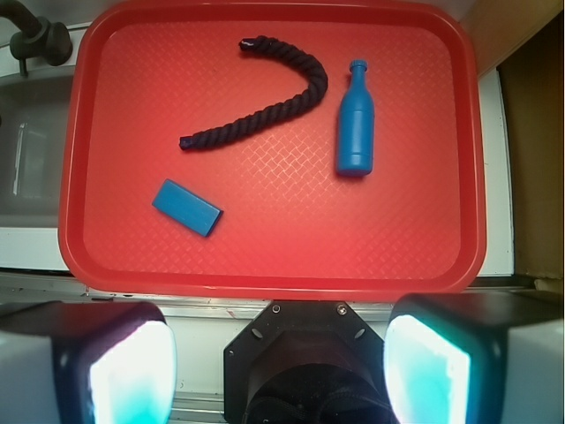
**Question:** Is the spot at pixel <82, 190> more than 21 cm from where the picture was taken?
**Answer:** yes

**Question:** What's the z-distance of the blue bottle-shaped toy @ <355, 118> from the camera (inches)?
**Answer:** The camera is 10.7 in from the blue bottle-shaped toy @ <355, 118>.

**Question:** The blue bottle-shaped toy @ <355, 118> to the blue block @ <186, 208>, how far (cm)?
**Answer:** Looks like 18.2 cm.

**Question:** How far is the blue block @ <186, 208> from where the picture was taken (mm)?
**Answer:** 283 mm from the camera.

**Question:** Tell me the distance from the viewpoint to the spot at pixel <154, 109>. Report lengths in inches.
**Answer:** 11.8 in or so.

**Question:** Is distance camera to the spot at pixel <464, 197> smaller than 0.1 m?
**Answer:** no

